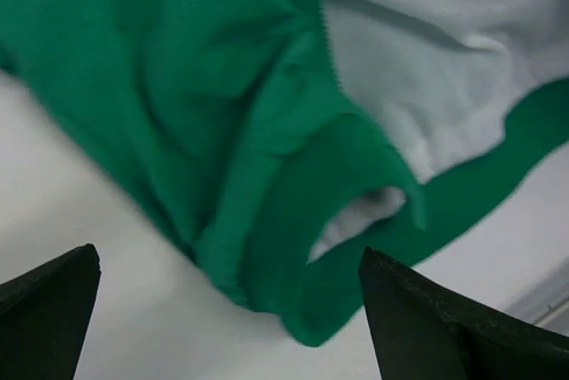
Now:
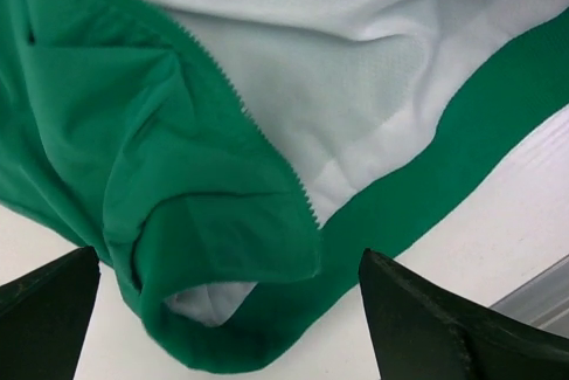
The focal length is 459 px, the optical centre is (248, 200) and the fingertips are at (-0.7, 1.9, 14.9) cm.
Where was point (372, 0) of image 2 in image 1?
[485, 15]
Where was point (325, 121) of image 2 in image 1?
[425, 103]
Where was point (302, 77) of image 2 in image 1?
[414, 63]
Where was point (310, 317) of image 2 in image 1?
[360, 298]
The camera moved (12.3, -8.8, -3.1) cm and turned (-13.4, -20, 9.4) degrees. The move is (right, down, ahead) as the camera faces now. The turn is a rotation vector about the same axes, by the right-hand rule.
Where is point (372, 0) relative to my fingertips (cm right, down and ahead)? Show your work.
Match in image 1: (485, 15)
Lens distortion: small
Without the rotation = (485, 15) rotated by (13.4, 20, -9.4) degrees = (755, -296)
Shift in x = 755 − 372 = 383 px
Pixels from centre = 755 − 248 = 507 px
Depth = (focal length × move right − pixels from centre × move ahead) / shift = (459 × 12.3 − 507 × (-3.1)) / 383 = (5645.7 − (-1571.7)) / 383 = 7217.4 / 383 = 18.8 cm
Right of the camera = (x − centre x) × depth / focal length = (372 − 248) × 18.8 / 459 = 5.1 cm
Down from the camera = (y − centre y) × depth / focal length = (0 − 200) × 18.8 / 459 = -8.2 cm
Offset = (right, down, depth) − fingertips = (5.1, -8.2, 18.8) − (-0.7, 1.9, 14.9) = (5.8, -10.1, 3.9) cm
Would closing now pinch that exact spot? no
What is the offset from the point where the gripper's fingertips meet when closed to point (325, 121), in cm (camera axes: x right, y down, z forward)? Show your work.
Match in image 1: (425, 103)
Lens distortion: small
Without the rotation = (425, 103) rotated by (13.4, 20, -9.4) degrees = (644, -114)
Shift in x = 644 − 325 = 319 px
Pixels from centre = 644 − 248 = 396 px
Depth = (focal length × move right − pixels from centre × move ahead) / shift = (459 × 12.3 − 396 × (-3.1)) / 319 = (5645.7 − (-1227.6)) / 319 = 6873.3 / 319 = 21.5 cm
Right of the camera = (x − centre x) × depth / focal length = (325 − 248) × 21.5 / 459 = 3.6 cm
Down from the camera = (y − centre y) × depth / focal length = (121 − 200) × 21.5 / 459 = -3.7 cm
Offset = (right, down, depth) − fingertips = (3.6, -3.7, 21.5) − (-0.7, 1.9, 14.9) = (4.3, -5.6, 6.6) cm
Would closing now pinch that exact spot? no
